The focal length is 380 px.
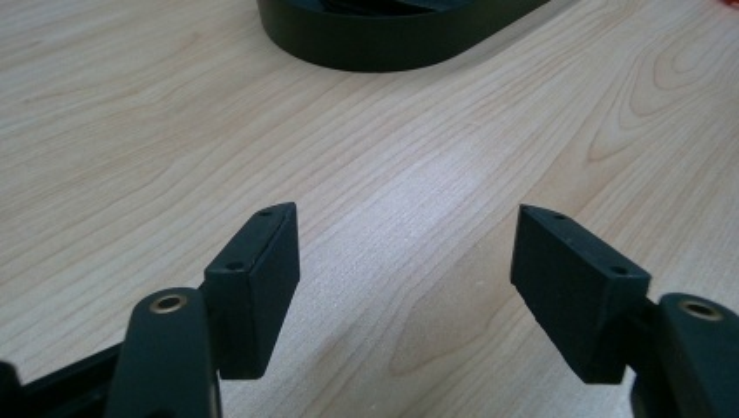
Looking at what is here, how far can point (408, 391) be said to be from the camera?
0.11 meters

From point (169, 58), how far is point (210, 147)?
0.08 m

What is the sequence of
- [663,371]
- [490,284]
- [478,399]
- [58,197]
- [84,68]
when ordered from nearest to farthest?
[663,371]
[478,399]
[490,284]
[58,197]
[84,68]

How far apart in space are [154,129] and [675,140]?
0.25 m

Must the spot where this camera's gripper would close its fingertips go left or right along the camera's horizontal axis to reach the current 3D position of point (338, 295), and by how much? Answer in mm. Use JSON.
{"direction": "left", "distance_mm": 20}

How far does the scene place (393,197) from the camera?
0.16 metres

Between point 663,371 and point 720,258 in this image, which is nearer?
point 663,371

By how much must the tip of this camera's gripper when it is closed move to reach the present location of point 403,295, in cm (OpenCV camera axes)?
(0.2, 2.3, 1.9)

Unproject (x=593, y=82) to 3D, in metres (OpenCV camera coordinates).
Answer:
(0.122, -0.069, 0.204)

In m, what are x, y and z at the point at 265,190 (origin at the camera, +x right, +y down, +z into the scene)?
(-0.044, -0.008, 0.161)

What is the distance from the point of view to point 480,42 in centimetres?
22.8

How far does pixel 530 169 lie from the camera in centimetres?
16.7

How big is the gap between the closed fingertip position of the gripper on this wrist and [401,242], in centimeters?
3.2

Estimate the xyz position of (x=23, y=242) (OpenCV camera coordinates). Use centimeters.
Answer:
(-13.4, 1.3, 14.6)

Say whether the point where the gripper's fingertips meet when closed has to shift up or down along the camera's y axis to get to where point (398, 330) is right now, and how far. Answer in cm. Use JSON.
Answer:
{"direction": "down", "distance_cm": 3.3}

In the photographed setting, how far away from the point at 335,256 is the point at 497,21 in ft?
0.59

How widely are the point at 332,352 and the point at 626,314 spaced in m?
0.08

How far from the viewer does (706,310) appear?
62 mm

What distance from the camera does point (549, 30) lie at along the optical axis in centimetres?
23.7

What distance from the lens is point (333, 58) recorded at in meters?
0.21

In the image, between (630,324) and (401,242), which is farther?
(401,242)

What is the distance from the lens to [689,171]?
0.17m

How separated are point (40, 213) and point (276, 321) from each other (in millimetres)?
137

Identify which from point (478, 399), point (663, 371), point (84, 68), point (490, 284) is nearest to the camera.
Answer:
point (663, 371)

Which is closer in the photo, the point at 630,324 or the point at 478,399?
the point at 630,324

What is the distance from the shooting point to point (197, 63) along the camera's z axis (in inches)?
8.50
